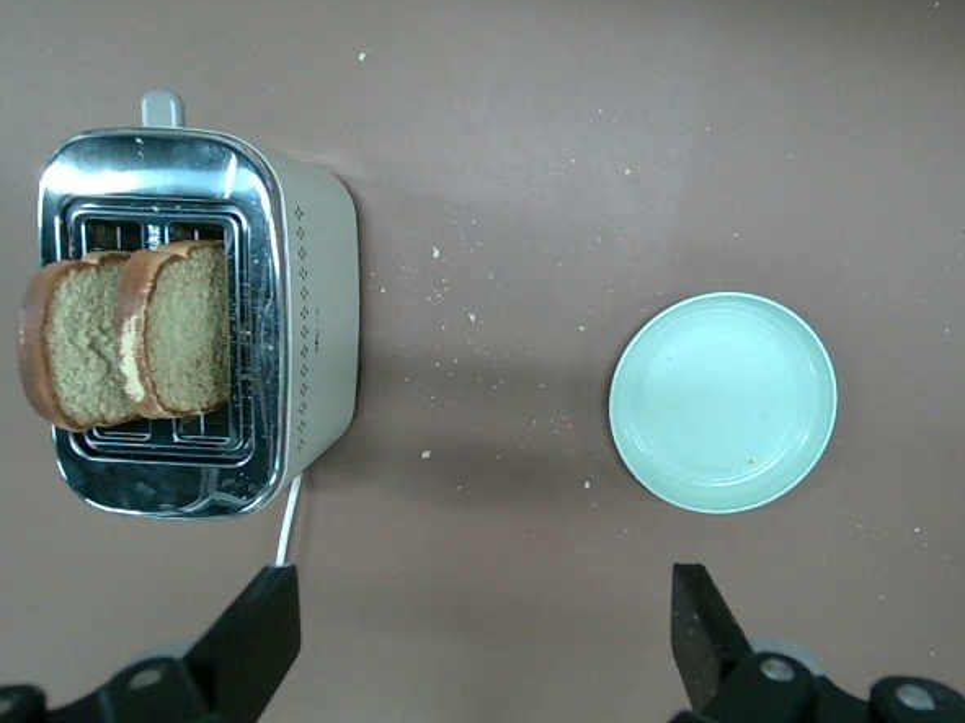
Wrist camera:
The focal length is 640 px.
The in-plane displacement between the gripper axis and the toaster amounts to 21.3 centimeters to the left and 13.6 centimeters up.
The in-plane displacement between the gripper axis and the slice at (67, 330) amounts to 25.2 centimeters to the left and 4.9 centimeters up.
Centering the tool tip on the blue plate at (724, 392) calls for a sideways translation of 18.7 centimeters to the right.
